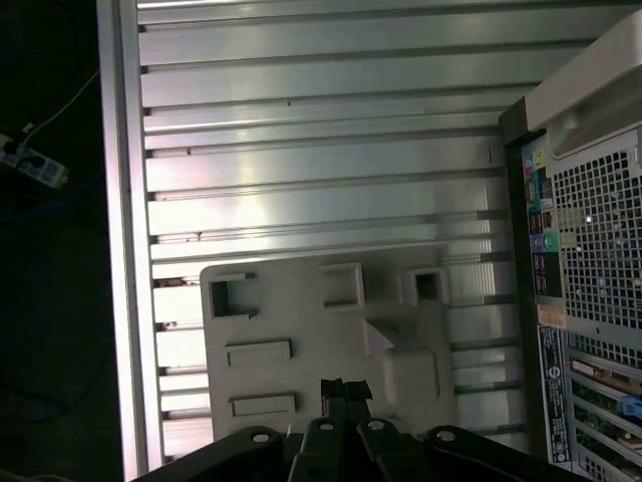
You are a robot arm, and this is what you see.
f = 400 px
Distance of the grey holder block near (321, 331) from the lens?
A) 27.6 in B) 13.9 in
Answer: B) 13.9 in
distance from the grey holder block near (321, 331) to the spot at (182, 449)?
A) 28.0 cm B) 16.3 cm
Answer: B) 16.3 cm
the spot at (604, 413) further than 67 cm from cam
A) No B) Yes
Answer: A) No
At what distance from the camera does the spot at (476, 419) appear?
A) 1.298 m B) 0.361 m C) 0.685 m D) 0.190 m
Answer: B) 0.361 m
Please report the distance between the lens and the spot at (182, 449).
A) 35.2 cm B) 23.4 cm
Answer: A) 35.2 cm
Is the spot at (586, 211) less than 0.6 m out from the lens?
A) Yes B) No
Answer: A) Yes
